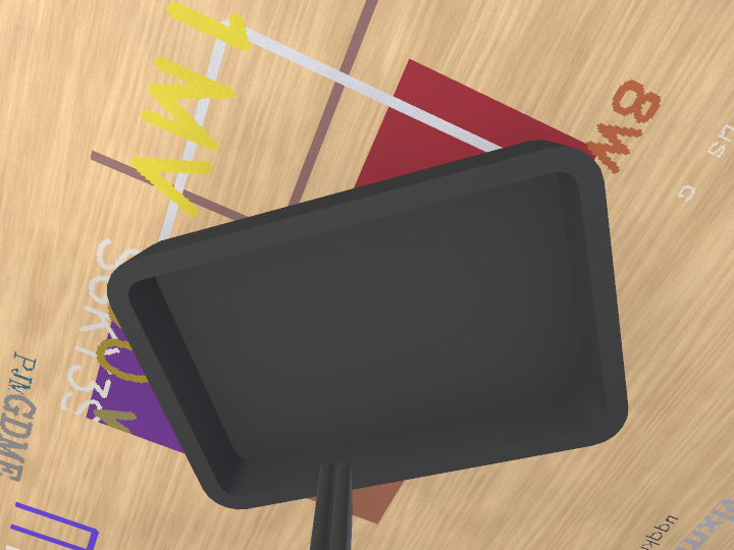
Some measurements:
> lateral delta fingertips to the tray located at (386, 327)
Right by 1.4cm.
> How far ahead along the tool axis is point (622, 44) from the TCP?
About 7.3cm.
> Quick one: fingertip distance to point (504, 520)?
About 13.5cm.
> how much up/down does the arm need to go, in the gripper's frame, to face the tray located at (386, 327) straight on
Up by 0.6cm.
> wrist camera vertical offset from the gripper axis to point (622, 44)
Up by 10.2cm.
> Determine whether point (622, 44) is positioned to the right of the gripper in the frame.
Yep.
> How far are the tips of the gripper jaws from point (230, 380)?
About 8.9cm.
